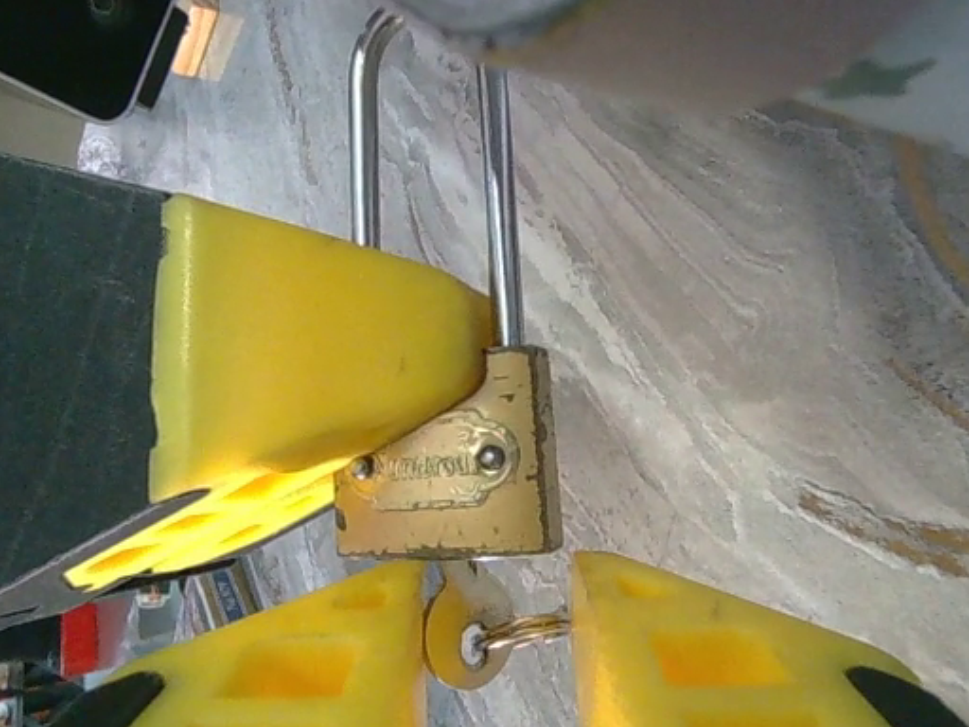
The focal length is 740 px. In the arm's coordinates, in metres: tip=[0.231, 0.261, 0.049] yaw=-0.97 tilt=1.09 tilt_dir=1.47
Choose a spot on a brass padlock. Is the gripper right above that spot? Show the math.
Brass padlock: pixel (449, 481)
Going straight down, the gripper lands at: (506, 591)
Offset right in the image: about 0.000 m
Offset up in the image: about 0.014 m
Image right, in the arm's axes = (cos(yaw), sin(yaw)) = (cos(-0.97), sin(-0.97)) = (0.565, -0.825)
Image up, in the arm's axes = (-sin(yaw), cos(yaw)) = (0.825, 0.565)
Move = offset right * image right + offset up * image up = 0.000 * (0.565, -0.825) + 0.014 * (0.825, 0.565) = (0.012, 0.008) m
Target = tip + move = (0.231, 0.261) + (0.012, 0.008) = (0.243, 0.269) m
Length of the move = sqrt(0.012^2 + 0.008^2) = 0.014 m
Lined up (within 0.02 m)? 0.014 < 0.02, so yes
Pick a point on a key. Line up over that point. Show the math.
Key: pixel (453, 637)
Going straight down, the gripper lands at: (506, 591)
Offset right in the image: about -0.004 m
Offset up in the image: about -0.006 m
Image right, in the arm's axes = (cos(yaw), sin(yaw)) = (cos(-0.97), sin(-0.97)) = (0.565, -0.825)
Image up, in the arm's axes = (-sin(yaw), cos(yaw)) = (0.825, 0.565)
Move = offset right * image right + offset up * image up = -0.004 * (0.565, -0.825) + (-0.006) * (0.825, 0.565) = (-0.007, 0.000) m
Target = tip + move = (0.231, 0.261) + (-0.007, 0.000) = (0.224, 0.261) m
Length of the move = sqrt((-0.007)^2 + 0.000^2) = 0.007 m
Lined up before the move (within 0.02 m)? 0.007 < 0.02, so yes
